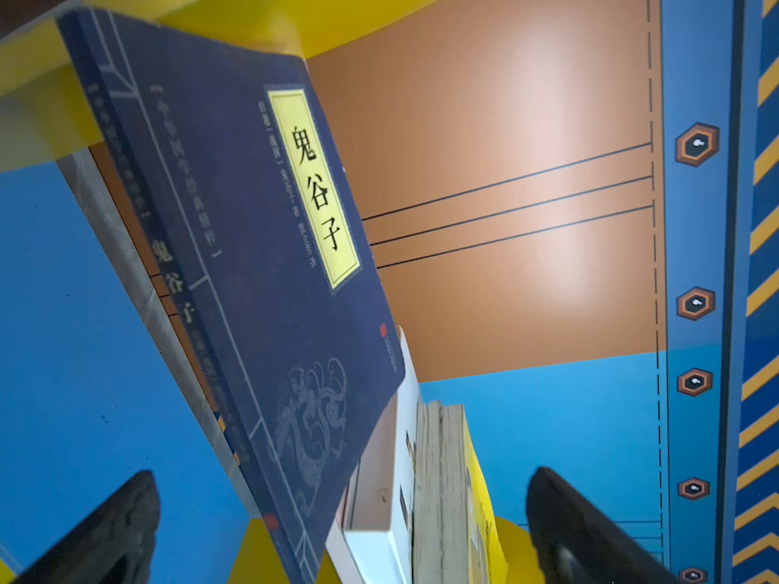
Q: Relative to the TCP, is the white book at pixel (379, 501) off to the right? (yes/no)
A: yes
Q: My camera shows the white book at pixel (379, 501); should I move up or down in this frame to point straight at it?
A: down
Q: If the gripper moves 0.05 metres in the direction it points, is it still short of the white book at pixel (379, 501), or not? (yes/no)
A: yes
